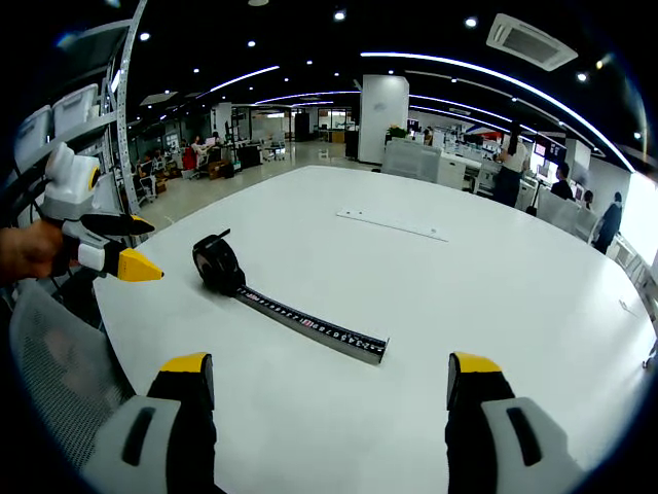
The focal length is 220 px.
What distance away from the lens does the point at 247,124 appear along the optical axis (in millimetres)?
4922

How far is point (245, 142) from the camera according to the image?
460.6 centimetres

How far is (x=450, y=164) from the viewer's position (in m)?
2.88

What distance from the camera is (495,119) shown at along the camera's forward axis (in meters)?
3.97

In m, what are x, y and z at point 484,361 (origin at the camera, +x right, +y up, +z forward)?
(0.077, -0.055, 0.081)

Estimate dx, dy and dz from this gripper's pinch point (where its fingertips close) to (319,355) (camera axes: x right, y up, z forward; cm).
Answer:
(-2.1, -5.7, 11.0)

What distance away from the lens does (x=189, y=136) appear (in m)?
4.59

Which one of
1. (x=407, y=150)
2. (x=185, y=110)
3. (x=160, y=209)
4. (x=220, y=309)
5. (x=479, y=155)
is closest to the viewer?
(x=220, y=309)

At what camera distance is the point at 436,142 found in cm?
415.8

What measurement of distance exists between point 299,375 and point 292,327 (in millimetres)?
68

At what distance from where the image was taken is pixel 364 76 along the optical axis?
4.07m

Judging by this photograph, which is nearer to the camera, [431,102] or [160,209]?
[160,209]

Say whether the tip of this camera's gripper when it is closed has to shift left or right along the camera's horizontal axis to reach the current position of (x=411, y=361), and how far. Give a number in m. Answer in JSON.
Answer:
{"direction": "right", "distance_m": 0.090}

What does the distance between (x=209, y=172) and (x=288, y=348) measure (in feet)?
15.89

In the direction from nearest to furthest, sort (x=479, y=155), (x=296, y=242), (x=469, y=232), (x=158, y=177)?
(x=296, y=242) < (x=469, y=232) < (x=479, y=155) < (x=158, y=177)

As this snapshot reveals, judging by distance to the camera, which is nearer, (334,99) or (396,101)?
(396,101)

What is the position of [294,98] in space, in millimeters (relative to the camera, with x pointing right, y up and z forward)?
(-1110, 4455, 4986)

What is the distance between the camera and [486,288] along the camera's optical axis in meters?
0.33

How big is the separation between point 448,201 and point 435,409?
0.76 metres

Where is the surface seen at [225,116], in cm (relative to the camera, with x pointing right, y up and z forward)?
(-307.5, 392.4, 474.4)

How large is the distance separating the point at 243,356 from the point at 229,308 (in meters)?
0.09

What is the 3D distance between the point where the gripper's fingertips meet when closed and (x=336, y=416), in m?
0.11

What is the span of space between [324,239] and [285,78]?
6.18 m

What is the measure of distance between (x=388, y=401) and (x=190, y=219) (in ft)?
2.19

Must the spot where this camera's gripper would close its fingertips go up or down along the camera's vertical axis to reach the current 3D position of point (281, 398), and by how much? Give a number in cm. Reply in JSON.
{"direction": "down", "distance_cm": 8.9}

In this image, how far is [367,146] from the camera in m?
4.83

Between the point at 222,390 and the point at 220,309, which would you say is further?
the point at 220,309
